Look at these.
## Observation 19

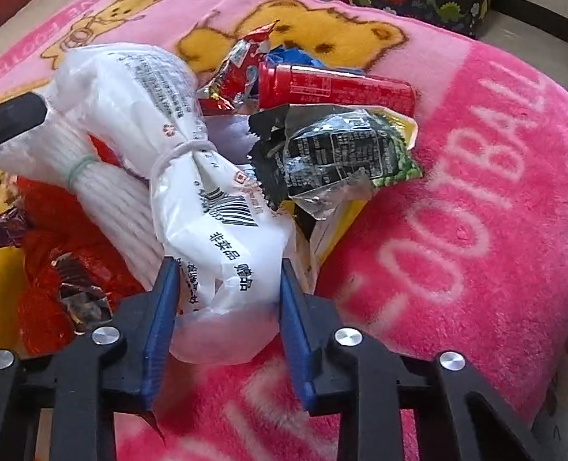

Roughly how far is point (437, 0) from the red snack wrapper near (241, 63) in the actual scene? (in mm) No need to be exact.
Approximately 971 mm

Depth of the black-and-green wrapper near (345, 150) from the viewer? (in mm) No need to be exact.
Approximately 139 mm

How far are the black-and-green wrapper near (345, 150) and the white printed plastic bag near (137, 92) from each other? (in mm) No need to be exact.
Approximately 93 mm

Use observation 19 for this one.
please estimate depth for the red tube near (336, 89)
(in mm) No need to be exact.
Approximately 181 mm

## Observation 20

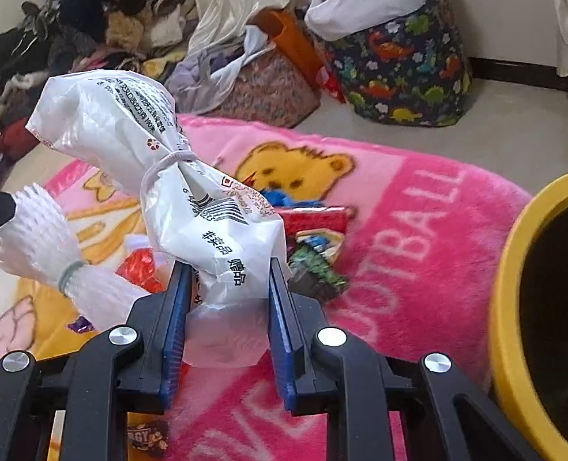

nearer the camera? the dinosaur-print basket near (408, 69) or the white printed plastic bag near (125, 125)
The white printed plastic bag

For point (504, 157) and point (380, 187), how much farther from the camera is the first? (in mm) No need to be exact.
Approximately 612 mm

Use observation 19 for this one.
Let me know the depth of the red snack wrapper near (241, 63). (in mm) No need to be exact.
Approximately 201 mm

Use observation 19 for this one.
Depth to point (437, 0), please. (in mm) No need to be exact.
Approximately 817 mm

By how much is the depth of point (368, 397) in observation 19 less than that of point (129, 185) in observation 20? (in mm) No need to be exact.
75 mm

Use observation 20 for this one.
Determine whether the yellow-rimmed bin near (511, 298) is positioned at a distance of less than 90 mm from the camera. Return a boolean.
False

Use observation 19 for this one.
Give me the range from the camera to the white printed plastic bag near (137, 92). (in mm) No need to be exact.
Approximately 136 mm

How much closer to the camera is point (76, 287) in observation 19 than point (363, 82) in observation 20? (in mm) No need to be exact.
1016 mm

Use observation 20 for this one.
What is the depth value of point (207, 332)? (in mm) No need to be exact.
Approximately 109 mm

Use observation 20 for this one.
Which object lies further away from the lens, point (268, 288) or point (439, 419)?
Point (268, 288)

